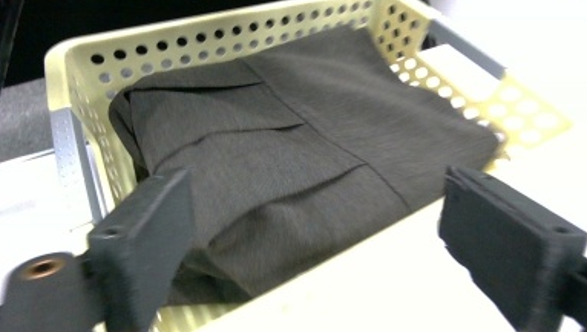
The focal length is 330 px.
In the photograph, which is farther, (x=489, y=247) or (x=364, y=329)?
(x=364, y=329)

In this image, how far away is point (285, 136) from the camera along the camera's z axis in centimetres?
20.3

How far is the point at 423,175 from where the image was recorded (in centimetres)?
20.6

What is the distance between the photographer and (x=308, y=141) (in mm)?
203

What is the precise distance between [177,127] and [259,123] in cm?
5.1

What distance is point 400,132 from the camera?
0.229 m

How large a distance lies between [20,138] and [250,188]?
1256 mm

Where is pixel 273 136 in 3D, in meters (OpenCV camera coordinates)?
(-0.012, -0.018, 0.200)

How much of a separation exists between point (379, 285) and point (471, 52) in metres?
0.194

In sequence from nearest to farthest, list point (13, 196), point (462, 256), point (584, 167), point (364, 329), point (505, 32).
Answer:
point (462, 256) < point (364, 329) < point (13, 196) < point (584, 167) < point (505, 32)

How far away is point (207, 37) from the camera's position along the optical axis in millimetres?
260

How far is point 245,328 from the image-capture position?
12.0cm

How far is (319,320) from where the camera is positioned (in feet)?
0.662

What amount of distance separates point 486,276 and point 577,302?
0.062 feet

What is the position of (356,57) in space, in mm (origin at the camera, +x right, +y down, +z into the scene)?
(57, -99, 301)

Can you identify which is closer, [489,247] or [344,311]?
[489,247]

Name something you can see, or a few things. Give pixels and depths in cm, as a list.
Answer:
- pale yellow perforated plastic basket (78,77): 22.3 cm

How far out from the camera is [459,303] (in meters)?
0.216
